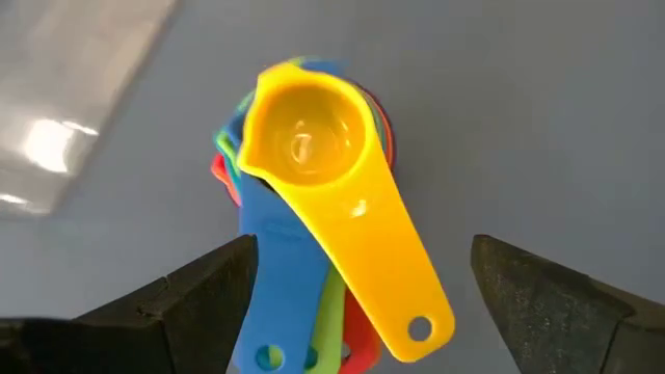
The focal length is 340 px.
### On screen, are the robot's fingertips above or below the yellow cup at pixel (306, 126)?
Below.

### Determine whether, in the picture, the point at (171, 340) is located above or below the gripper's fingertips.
Below.

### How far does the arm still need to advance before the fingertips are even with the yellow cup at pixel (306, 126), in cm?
4.6 centimeters.

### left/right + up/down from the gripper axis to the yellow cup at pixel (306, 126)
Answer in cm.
2.3 centimeters left and 3.2 centimeters up.

